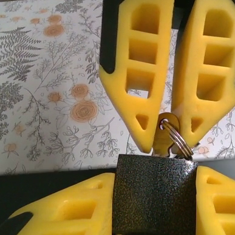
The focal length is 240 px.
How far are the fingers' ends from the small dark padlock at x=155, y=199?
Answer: Around 11 mm
